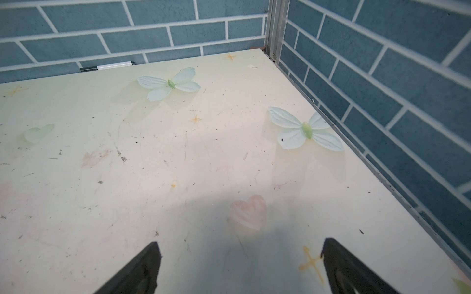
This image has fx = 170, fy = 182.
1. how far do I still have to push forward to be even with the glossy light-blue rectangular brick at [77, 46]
28.6 cm
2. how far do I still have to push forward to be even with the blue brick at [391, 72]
16.1 cm
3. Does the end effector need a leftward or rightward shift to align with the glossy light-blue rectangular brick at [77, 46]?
left
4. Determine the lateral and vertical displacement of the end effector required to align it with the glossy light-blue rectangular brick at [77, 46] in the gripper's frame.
29.5 cm to the left, 11.2 cm up
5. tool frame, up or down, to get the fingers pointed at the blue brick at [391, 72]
up
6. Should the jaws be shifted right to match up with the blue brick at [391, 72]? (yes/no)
yes
